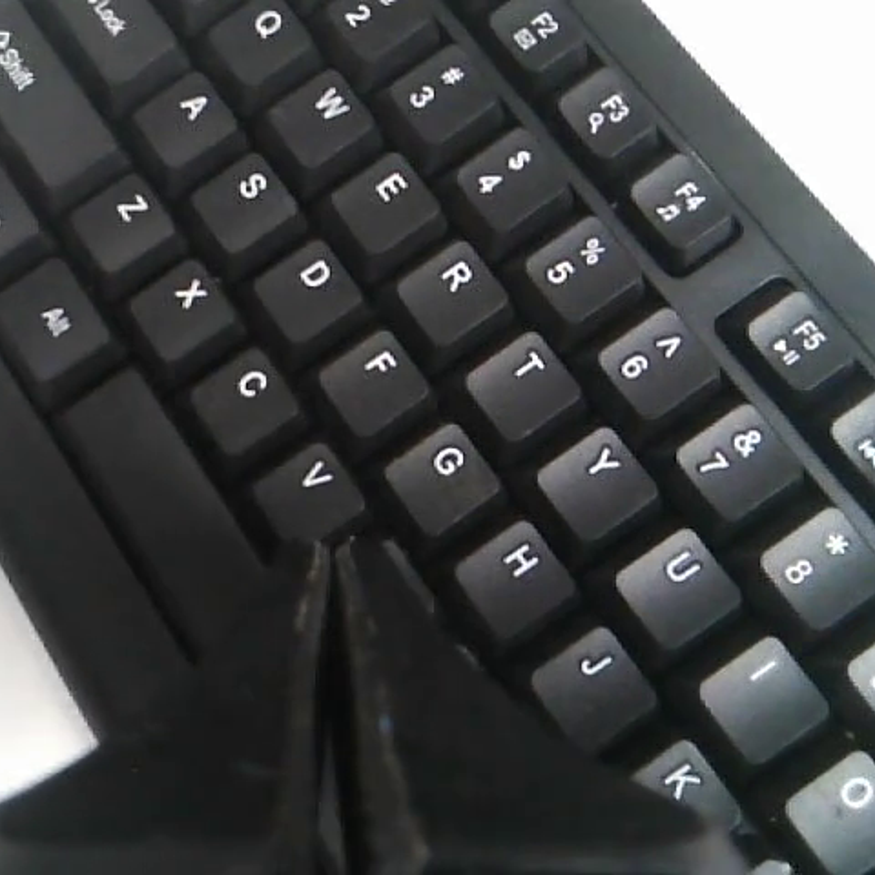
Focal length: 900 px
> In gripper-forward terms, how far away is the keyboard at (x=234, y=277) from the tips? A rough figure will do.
5 cm
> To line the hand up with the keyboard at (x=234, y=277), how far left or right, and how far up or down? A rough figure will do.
2 cm left; 4 cm up
